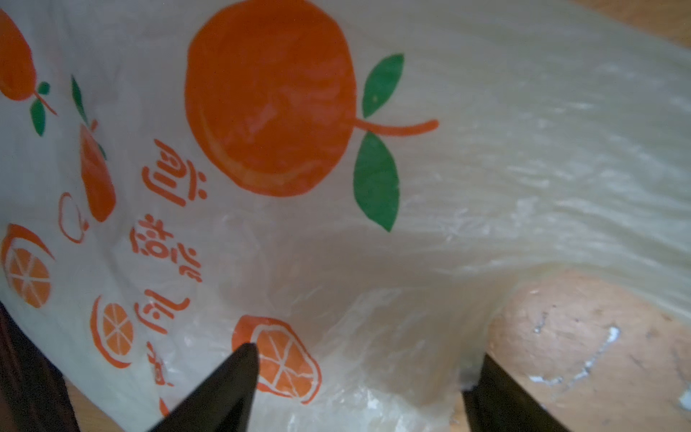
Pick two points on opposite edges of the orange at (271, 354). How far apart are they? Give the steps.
True size: about 5.2 cm
Opposite edges: (243, 316), (307, 403)
Size in the image = sqrt((307 - 243)^2 + (403 - 316)^2) = 108 px
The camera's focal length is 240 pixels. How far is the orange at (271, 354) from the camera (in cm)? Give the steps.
Distance from the camera = focal length * true size / size in the image = 240 * 5.2 / 108 = 11.6 cm
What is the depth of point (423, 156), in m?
0.09
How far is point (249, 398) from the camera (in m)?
0.09
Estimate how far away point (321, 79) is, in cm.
9.2
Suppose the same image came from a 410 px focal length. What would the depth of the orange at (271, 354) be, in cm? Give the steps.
Distance from the camera = focal length * true size / size in the image = 410 * 5.2 / 108 = 19.7 cm
